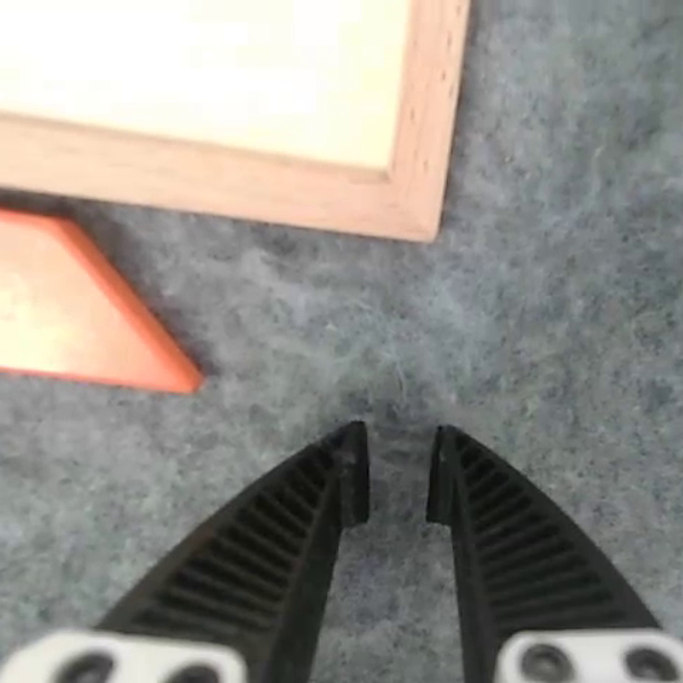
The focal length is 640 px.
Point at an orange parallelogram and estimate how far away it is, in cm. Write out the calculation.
Pixel: (41, 306)
Opposite edges: (65, 377), (84, 234)
Span in pixels = sqrt((84 - 65)**2 + (377 - 234)**2) = 144 px
Real span ~ 2.3 cm
Depth = focal length * real span / span in pixels = 640 * 2.3 / 144 = 10.2 cm
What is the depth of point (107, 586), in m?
0.120
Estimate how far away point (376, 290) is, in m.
0.118
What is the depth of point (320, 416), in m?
0.121
